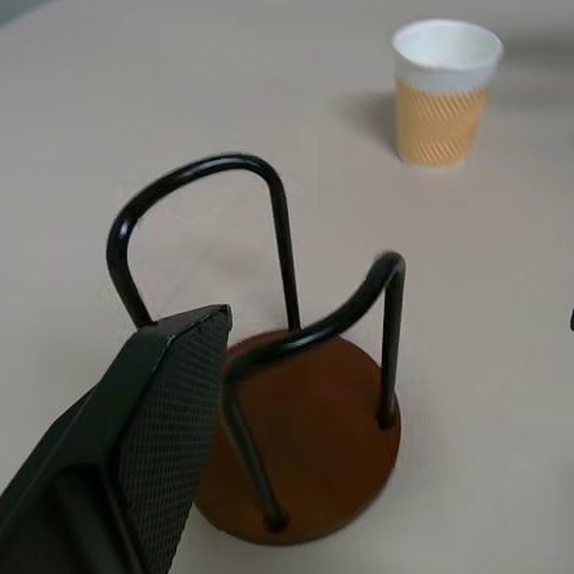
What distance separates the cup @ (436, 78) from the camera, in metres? 0.316 metres from the camera.
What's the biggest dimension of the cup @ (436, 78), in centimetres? It comes to about 10.0 centimetres.
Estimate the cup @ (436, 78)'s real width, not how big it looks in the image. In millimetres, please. 59 millimetres
